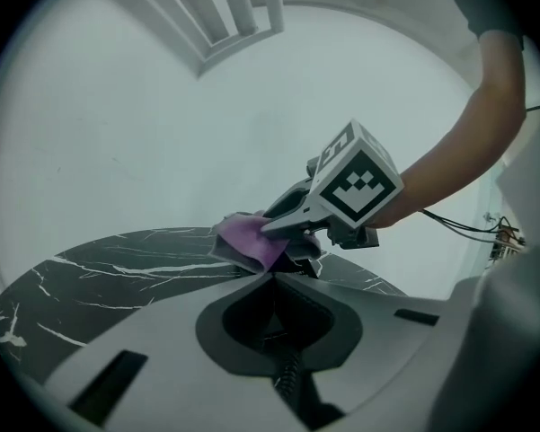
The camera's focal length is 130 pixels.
* **depth reading for the cloth at pixel [247, 242] (cm):** 22
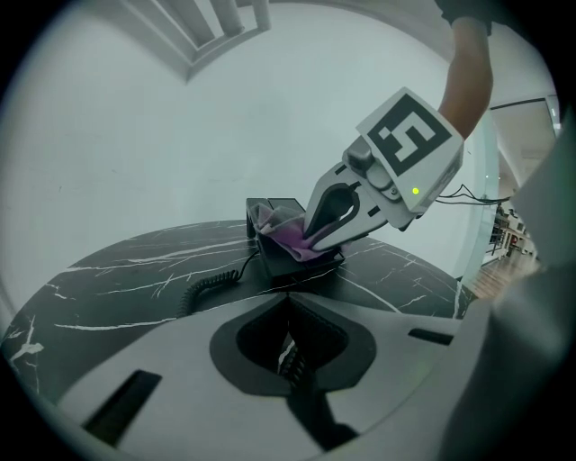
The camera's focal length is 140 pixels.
* **depth reading for the spot at [400, 242] (cm):** 63
